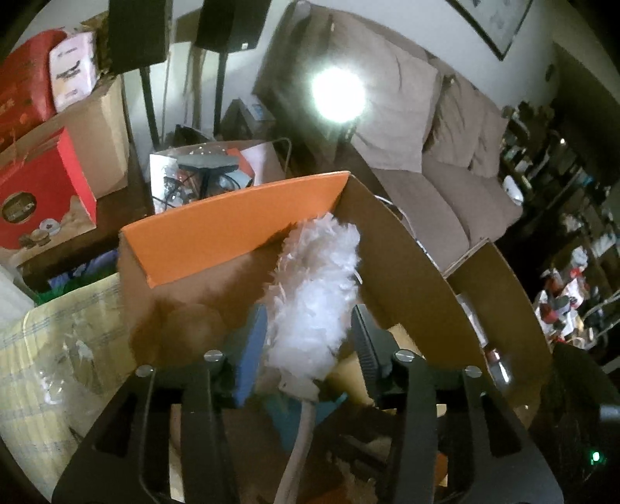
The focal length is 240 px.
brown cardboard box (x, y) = [407, 264]
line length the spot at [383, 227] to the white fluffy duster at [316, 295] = 11.7 cm
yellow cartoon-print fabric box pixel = Yellow cartoon-print fabric box not visible
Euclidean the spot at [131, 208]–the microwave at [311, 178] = Not found
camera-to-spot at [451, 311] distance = 20.2 cm
